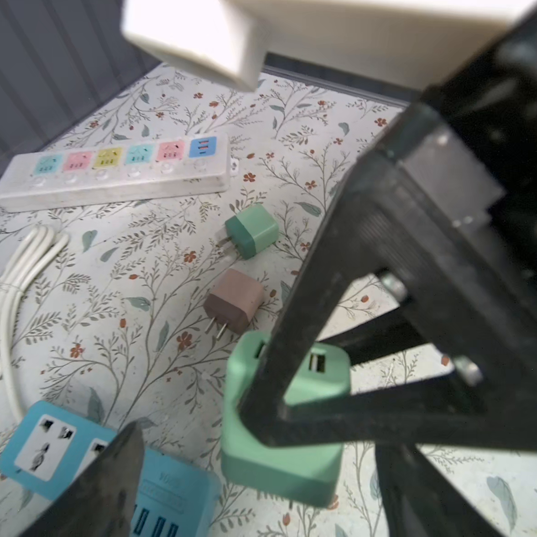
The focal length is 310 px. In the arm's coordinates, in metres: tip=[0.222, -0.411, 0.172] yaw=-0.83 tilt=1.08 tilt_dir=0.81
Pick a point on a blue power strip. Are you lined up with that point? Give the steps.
Blue power strip: pixel (177, 497)
Spot straight below the gripper: (255, 441)
Gap right in the image ≈ -0.069 m
Gap up in the image ≈ -0.014 m
Image right, in the arm's axes = (cos(yaw), sin(yaw)) = (cos(-0.83), sin(-0.83)) = (0.675, -0.738)
Image up, in the arm's axes = (-sin(yaw), cos(yaw)) = (0.738, 0.675)
Move = gap right × image right + gap up × image up = -0.069 × (0.675, -0.738) + (-0.014) × (0.738, 0.675) = (-0.057, 0.041) m
Target = tip + move = (0.222, -0.411) + (-0.057, 0.041) = (0.165, -0.370) m
Length of the move = √((-0.057)² + 0.041²) = 0.070 m
Lined up (within 0.02 m)? 0.070 ≥ 0.02, so no
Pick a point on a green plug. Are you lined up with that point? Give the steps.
Green plug: pixel (253, 227)
Spot straight below the gripper: (255, 441)
Gap right in the image ≈ -0.018 m
Gap up in the image ≈ 0.198 m
Image right, in the arm's axes = (cos(yaw), sin(yaw)) = (cos(-0.83), sin(-0.83)) = (0.675, -0.738)
Image up, in the arm's axes = (-sin(yaw), cos(yaw)) = (0.738, 0.675)
Move = gap right × image right + gap up × image up = -0.018 × (0.675, -0.738) + 0.198 × (0.738, 0.675) = (0.134, 0.147) m
Target = tip + move = (0.222, -0.411) + (0.134, 0.147) = (0.356, -0.264) m
Length of the move = √(0.134² + 0.147²) = 0.199 m
Lined up (within 0.02 m)? 0.199 ≥ 0.02, so no
